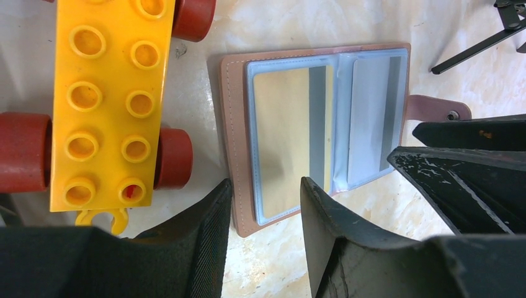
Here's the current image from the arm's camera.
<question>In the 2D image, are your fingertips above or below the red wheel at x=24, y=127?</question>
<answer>In the 2D image, the fingertips are below the red wheel at x=24, y=127.</answer>
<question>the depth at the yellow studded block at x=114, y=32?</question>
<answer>Estimated at 82 millimeters.</answer>
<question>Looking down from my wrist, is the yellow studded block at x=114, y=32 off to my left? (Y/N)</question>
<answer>Y</answer>
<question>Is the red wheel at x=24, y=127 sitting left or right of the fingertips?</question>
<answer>I'd say left.</answer>
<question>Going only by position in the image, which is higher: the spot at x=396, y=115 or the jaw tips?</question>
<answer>The spot at x=396, y=115 is higher in the image.</answer>
